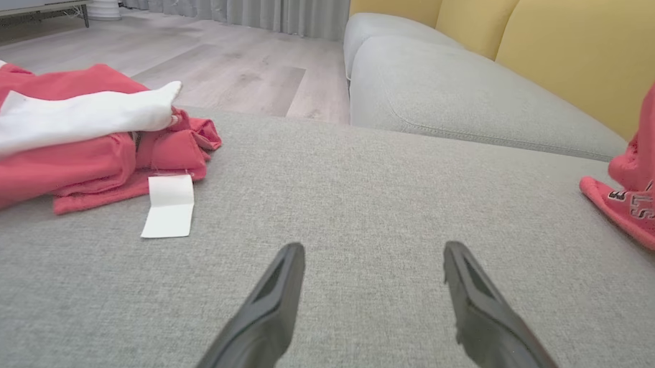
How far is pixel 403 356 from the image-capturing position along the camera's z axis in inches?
6.22

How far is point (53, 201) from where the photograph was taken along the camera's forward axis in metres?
0.23

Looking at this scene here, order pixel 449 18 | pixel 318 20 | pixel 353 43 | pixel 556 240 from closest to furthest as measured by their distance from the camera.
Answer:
1. pixel 556 240
2. pixel 353 43
3. pixel 449 18
4. pixel 318 20

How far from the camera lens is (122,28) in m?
2.68

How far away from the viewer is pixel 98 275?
0.19m

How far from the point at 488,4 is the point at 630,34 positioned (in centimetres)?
103.1

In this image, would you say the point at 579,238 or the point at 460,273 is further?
the point at 579,238

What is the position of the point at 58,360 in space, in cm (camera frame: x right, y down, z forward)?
(-11.3, 7.4, 15.0)

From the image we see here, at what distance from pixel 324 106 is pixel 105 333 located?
5.323 feet

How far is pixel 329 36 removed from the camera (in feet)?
11.63

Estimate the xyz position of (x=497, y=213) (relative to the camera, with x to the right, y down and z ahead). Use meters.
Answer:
(0.136, 0.023, 0.266)

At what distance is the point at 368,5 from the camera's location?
265.0 centimetres

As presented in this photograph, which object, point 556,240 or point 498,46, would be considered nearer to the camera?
point 556,240

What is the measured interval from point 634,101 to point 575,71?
272mm

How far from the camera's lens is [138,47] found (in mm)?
2262

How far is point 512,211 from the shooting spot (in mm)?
270

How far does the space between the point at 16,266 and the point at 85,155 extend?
0.08 meters

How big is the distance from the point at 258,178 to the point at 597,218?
0.29 metres

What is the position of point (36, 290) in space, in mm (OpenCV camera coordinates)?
(-141, 52, 179)

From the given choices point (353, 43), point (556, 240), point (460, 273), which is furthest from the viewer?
point (353, 43)

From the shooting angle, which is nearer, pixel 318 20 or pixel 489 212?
pixel 489 212

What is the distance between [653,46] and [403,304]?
946 mm

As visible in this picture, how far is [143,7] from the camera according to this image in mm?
3535
